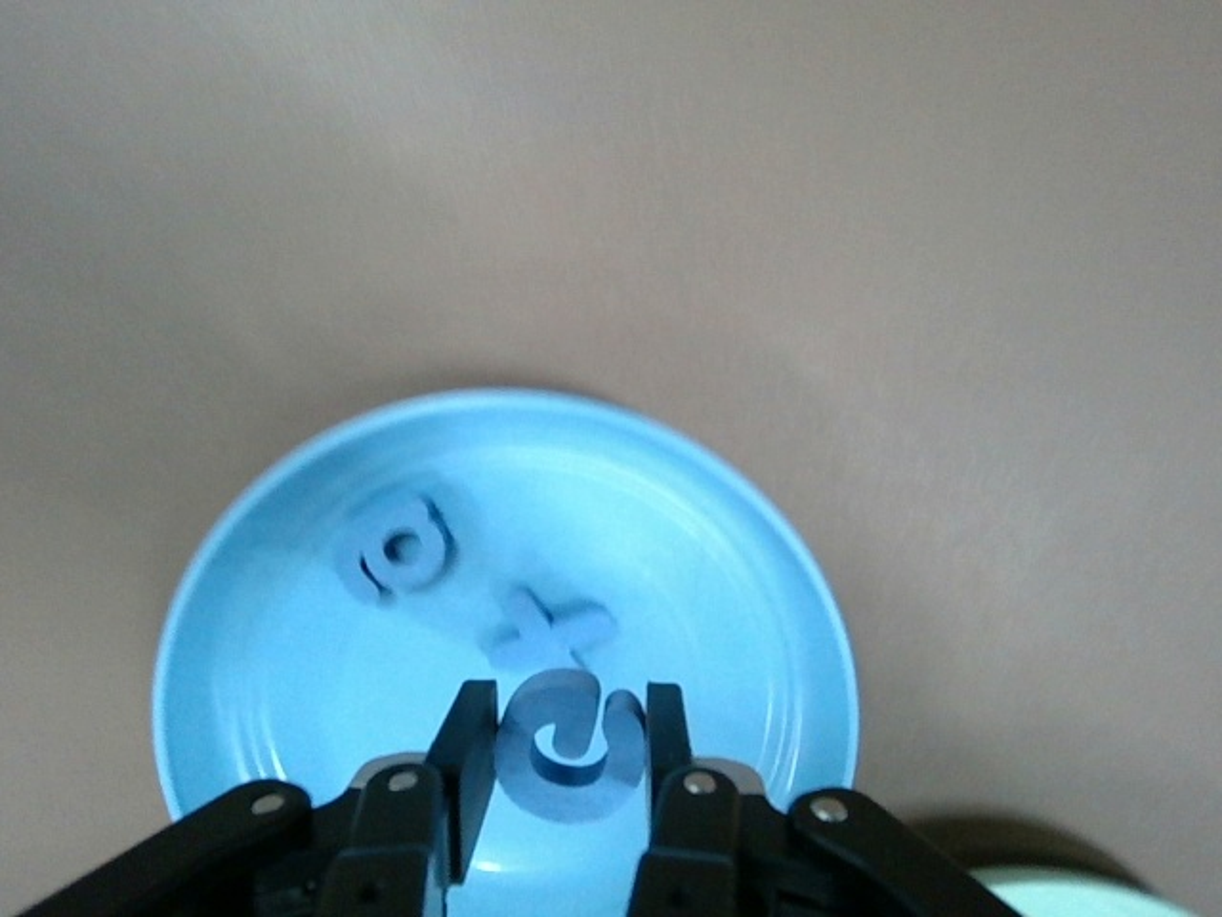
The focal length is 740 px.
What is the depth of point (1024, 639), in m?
0.24
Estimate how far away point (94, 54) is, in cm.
20.0
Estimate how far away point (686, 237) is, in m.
0.21
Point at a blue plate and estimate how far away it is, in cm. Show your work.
Position in the image: (308, 663)
Endpoints: (172, 606), (829, 594)
Span in the image = √((829 - 172)² + (606 - 594)²) = 657 px
Real span ≈ 17.8 cm
Distance = focal length · real span / span in the image = 740 · 17.8 / 657 = 20.0 cm
